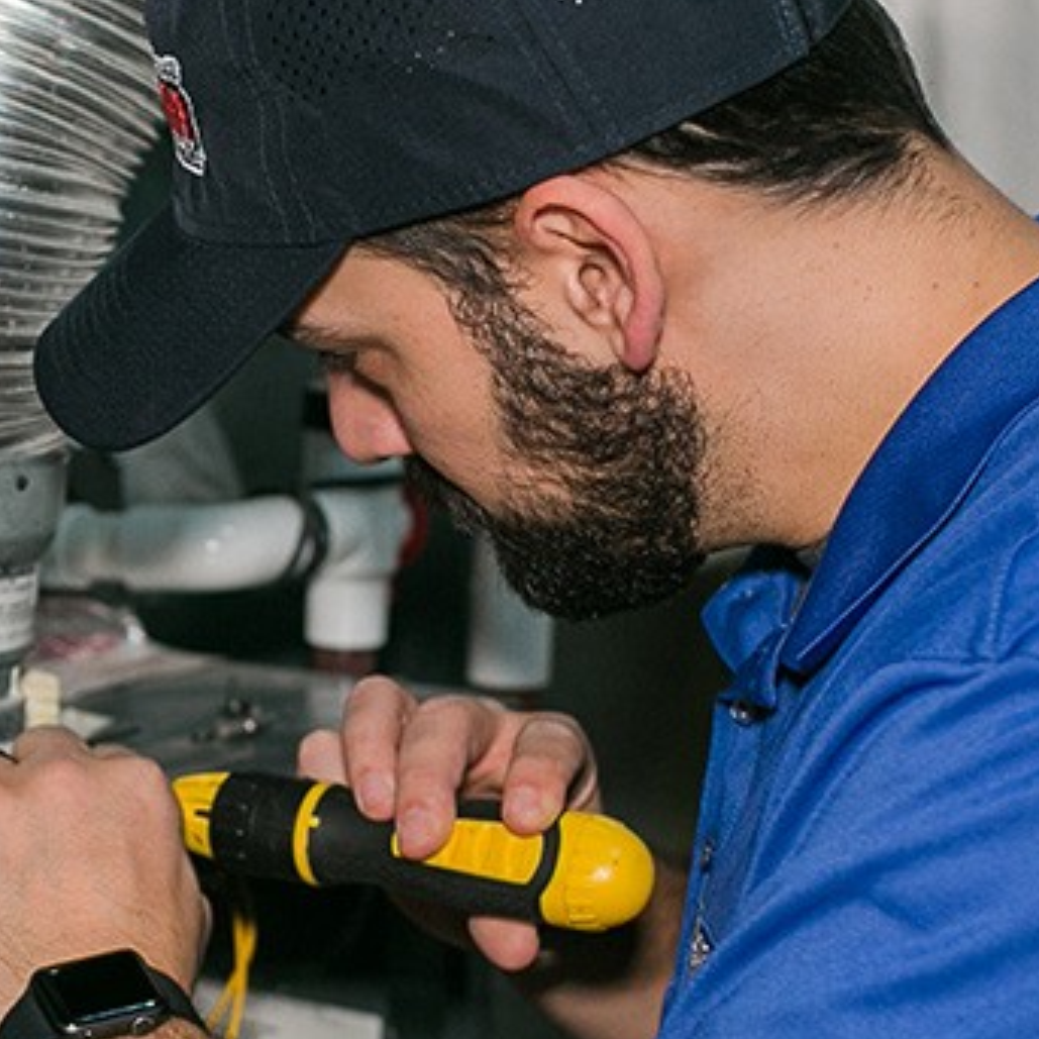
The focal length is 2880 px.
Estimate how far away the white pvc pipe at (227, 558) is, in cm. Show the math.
Edges: (59, 516), (392, 590)
True size ~ 19.0 cm
Size in the image = sqrt((392 - 59)**2 + (590 - 516)**2) = 341 px
Depth = focal length * true size / size in the image = 2880 * 19.0 / 341 = 160.5 cm
